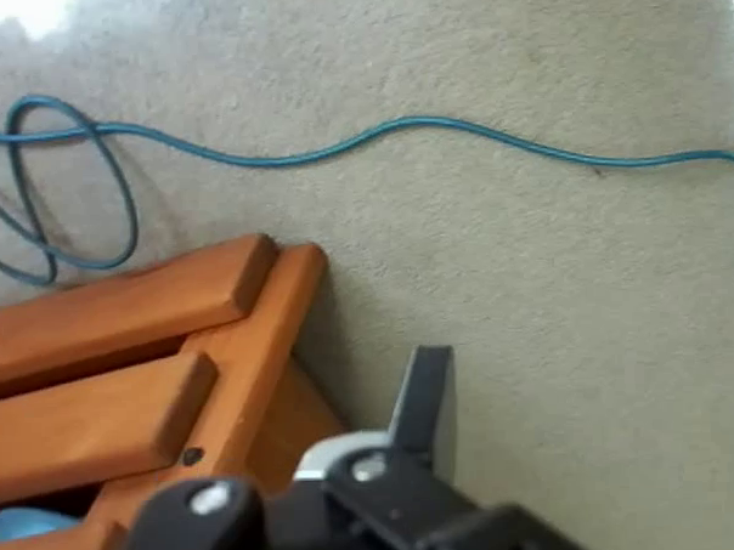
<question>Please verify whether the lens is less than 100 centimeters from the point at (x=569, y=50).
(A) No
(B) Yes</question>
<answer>(B)</answer>
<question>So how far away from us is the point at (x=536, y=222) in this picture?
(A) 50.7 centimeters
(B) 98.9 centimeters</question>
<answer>(B)</answer>
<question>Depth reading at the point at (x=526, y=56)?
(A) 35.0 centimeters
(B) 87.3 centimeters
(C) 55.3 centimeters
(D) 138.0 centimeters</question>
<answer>(B)</answer>
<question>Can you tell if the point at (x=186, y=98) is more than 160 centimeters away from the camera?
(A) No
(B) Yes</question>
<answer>(A)</answer>
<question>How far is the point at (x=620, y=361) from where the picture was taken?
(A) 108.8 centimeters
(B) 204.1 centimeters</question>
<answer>(A)</answer>
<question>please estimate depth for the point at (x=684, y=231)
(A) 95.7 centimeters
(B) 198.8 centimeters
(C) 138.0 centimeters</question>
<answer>(A)</answer>
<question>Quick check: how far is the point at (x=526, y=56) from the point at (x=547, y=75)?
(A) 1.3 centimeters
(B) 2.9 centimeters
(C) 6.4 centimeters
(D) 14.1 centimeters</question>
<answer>(B)</answer>
